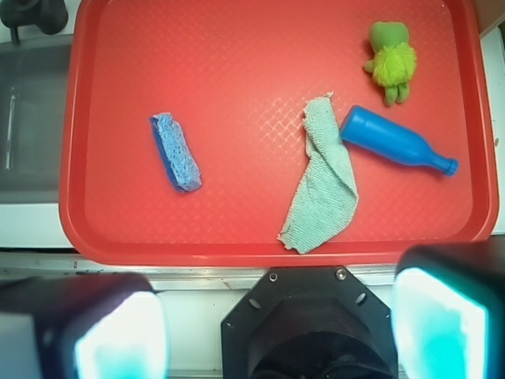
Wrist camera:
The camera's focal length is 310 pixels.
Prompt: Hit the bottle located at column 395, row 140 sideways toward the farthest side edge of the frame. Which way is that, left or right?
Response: left

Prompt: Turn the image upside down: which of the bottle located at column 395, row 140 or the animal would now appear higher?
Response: the bottle

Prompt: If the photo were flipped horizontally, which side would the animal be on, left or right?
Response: left

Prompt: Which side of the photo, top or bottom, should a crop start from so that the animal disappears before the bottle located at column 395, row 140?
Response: top

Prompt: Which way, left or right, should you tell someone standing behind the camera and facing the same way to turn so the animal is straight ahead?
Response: right

